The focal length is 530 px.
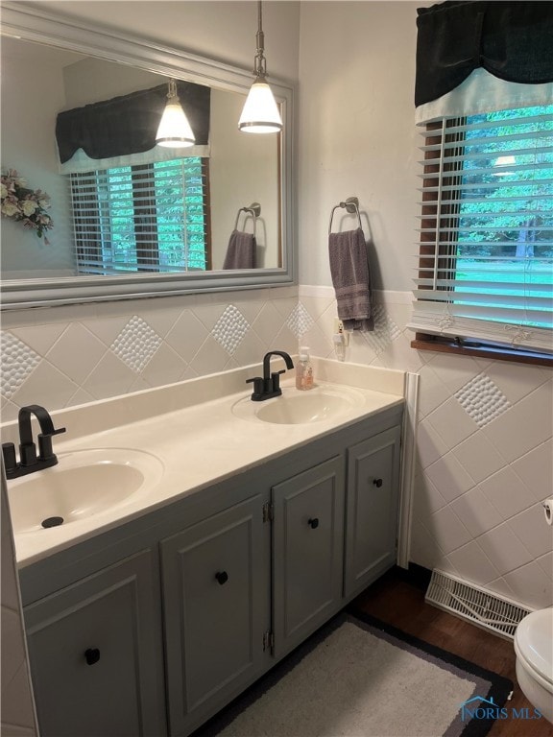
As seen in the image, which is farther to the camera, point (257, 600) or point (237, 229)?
point (237, 229)

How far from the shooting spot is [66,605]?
1151 millimetres

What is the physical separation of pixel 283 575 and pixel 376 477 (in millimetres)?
583

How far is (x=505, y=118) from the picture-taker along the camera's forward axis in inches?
69.4

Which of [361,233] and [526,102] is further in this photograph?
[361,233]

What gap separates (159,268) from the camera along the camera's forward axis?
186 cm

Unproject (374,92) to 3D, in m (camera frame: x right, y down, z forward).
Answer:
(0.38, -1.07, 2.05)

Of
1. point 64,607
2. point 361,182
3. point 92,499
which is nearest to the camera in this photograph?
point 64,607

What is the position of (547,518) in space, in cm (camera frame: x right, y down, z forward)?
(82, 45, 159)

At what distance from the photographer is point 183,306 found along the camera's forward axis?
77.3 inches

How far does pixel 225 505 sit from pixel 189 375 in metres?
0.68

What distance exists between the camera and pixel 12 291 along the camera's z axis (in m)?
1.49

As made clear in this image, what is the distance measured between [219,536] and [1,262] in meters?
0.97

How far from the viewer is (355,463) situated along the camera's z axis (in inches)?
77.2

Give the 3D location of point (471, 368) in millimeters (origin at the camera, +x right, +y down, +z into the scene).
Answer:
(730, -2, 1971)

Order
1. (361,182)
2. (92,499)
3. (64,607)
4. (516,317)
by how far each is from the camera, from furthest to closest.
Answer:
(361,182) → (516,317) → (92,499) → (64,607)

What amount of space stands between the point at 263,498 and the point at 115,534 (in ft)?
1.67

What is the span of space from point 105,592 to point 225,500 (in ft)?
1.27

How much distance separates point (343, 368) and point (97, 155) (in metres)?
1.29

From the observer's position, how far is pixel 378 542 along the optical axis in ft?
7.22

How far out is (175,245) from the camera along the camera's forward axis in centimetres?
191

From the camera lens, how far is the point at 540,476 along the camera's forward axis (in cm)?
186

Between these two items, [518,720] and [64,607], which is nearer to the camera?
[64,607]
